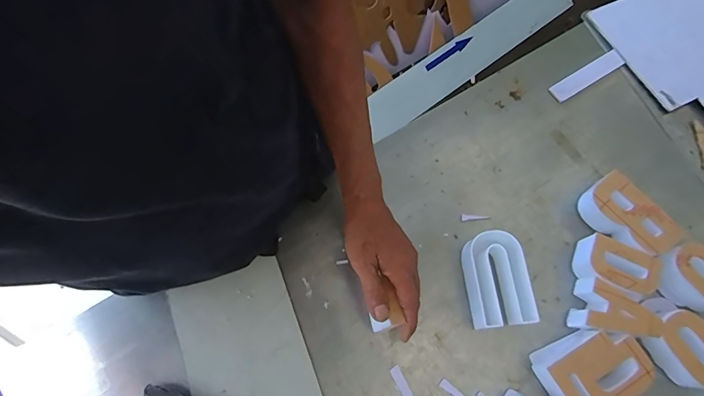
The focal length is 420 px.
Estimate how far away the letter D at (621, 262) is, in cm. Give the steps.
Edge pixels: (574, 250), (658, 281)
True size ≈ 11.0 cm
Apparent size = √((658 - 574)² + (281 - 250)²) = 90 px
Distance = focal length × true size / apparent size = 420 × 11.0 / 90 = 51.3 cm
